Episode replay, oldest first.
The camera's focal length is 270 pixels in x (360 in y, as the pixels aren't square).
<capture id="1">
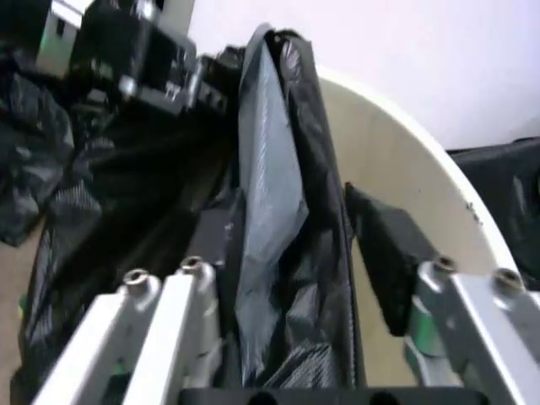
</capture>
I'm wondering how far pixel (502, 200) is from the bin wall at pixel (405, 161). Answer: Approx. 20.4 cm.
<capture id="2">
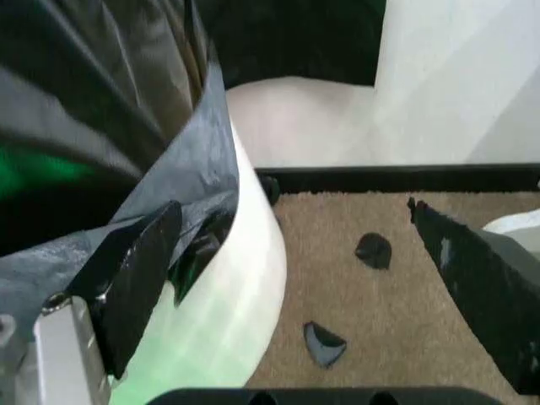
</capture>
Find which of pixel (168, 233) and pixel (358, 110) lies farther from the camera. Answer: Pixel (358, 110).
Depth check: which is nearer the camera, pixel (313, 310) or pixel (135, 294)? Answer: Pixel (135, 294).
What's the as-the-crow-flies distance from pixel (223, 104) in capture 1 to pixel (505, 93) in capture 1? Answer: Approx. 36.5 cm.
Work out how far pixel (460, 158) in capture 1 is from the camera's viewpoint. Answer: Approx. 34.7 cm.
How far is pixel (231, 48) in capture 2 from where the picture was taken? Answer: Approx. 42.0 cm.
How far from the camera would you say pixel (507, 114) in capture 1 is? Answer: Approx. 34.1 cm.
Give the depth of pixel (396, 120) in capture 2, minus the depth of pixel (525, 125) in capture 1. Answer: 16.1 cm.
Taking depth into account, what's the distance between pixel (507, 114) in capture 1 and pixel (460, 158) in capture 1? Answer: Approx. 6.8 cm.
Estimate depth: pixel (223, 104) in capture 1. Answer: Approx. 19.8 cm.
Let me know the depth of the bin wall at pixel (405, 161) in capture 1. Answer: Approx. 21.2 cm.
